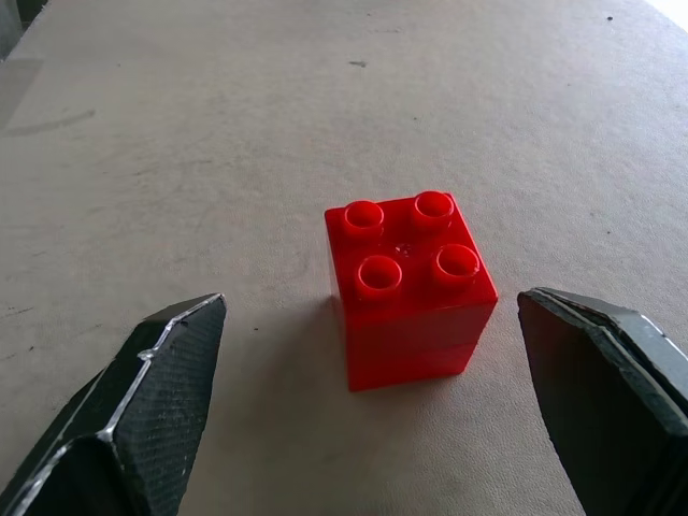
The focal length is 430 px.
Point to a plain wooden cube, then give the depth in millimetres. I can't tell, because I don't see any plain wooden cube.
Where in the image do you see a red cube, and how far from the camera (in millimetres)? <411, 288>, 86 mm
